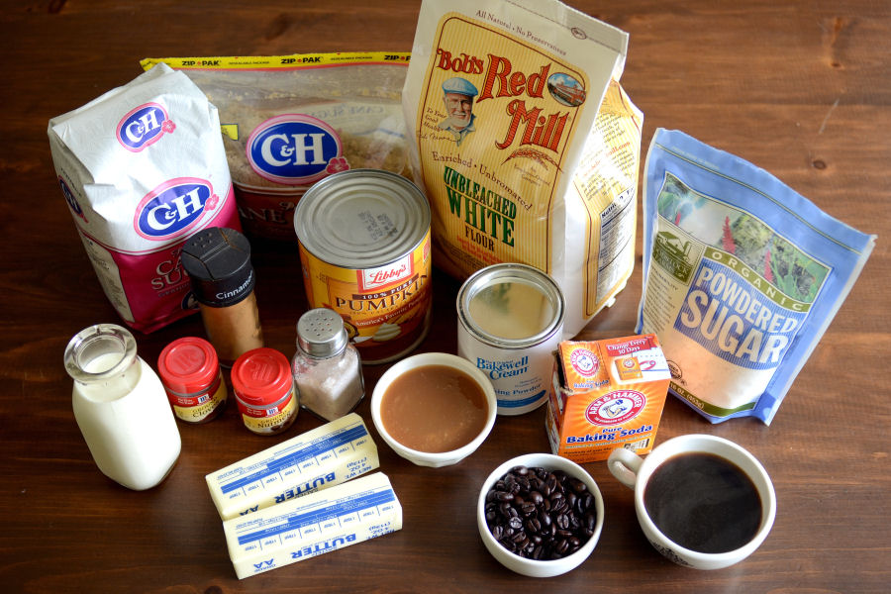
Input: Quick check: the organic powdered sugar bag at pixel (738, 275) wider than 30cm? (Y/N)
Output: N
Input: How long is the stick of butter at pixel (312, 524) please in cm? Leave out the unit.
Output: 12
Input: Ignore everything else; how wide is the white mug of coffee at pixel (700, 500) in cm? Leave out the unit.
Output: 9
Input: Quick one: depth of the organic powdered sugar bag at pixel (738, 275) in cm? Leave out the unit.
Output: 94
